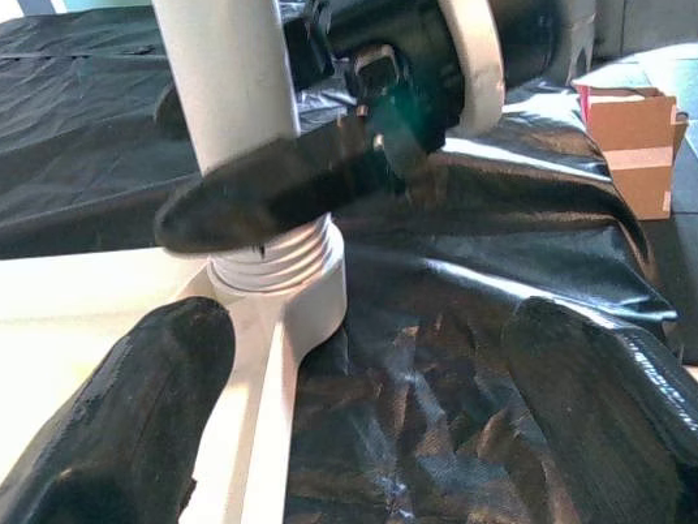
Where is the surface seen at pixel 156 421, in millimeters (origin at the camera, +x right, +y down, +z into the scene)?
(-25, 21, 67)

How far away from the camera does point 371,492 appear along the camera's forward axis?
15.6 cm

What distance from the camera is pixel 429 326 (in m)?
0.204

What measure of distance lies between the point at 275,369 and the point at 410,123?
88mm

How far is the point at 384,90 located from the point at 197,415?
0.113 metres

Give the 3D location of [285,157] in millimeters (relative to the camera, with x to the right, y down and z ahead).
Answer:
(-19, -31, 159)

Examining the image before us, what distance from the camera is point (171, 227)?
17.1 cm

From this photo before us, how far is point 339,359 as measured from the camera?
19.6 cm

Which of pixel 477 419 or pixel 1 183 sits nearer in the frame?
pixel 477 419

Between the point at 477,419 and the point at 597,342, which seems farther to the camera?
the point at 477,419

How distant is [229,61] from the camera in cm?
15.7

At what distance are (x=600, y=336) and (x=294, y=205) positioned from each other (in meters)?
0.103

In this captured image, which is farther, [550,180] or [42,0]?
[42,0]

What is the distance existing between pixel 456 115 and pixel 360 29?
0.127ft

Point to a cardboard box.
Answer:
(636, 142)

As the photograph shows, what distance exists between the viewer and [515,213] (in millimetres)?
256

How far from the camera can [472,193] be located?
0.263 m

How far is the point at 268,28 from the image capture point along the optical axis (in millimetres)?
158
